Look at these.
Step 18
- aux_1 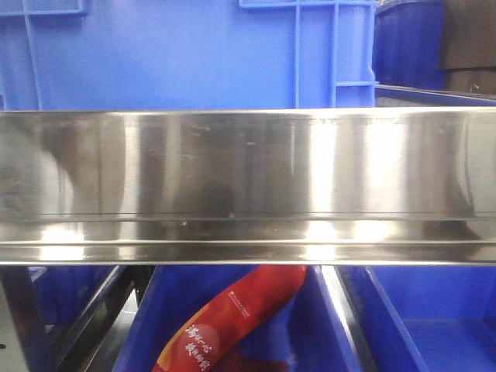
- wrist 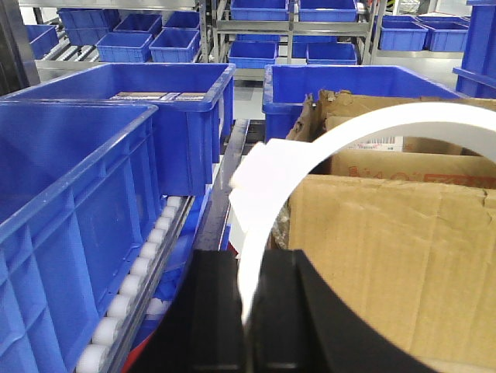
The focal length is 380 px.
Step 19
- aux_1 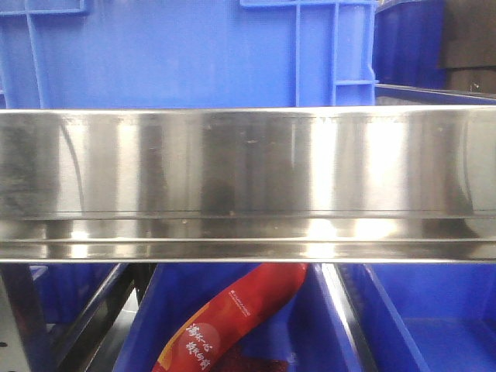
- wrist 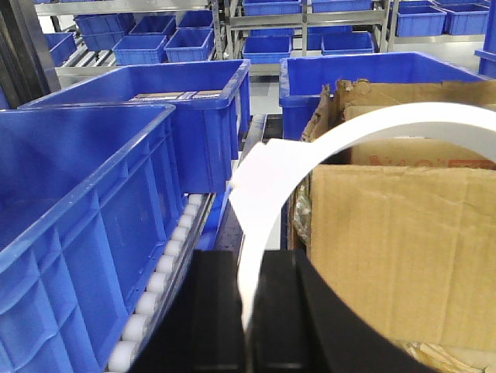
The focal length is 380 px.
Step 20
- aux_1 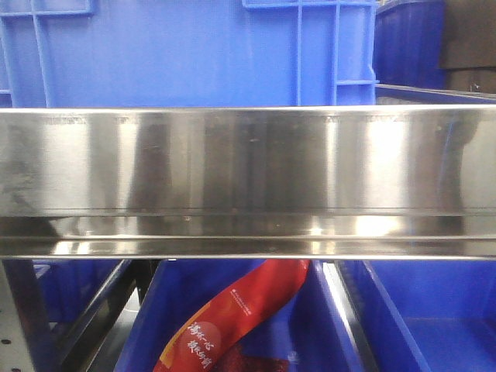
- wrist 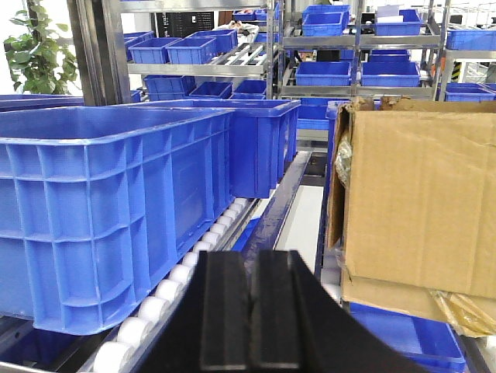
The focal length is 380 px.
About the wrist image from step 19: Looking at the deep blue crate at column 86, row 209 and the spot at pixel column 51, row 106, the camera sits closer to the deep blue crate at column 86, row 209.
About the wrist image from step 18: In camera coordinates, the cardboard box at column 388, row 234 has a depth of 28.9 centimetres.
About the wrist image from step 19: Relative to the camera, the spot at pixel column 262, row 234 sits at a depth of 11.5 centimetres.
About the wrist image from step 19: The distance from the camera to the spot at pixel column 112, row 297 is 37.6 centimetres.
